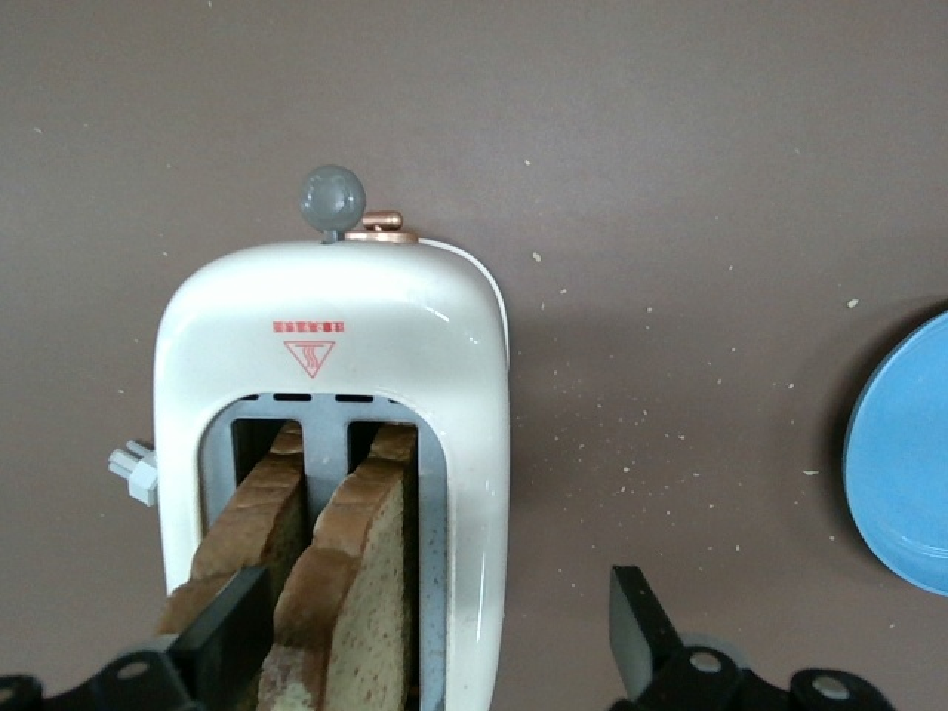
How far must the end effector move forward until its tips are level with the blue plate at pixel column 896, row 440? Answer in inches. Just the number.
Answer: 7.7
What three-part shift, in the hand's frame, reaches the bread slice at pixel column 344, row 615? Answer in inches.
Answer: 1.0 left, 0.2 down and 0.4 back
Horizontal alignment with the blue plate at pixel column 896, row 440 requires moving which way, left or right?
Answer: right
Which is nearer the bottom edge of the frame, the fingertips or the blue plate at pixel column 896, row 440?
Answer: the fingertips
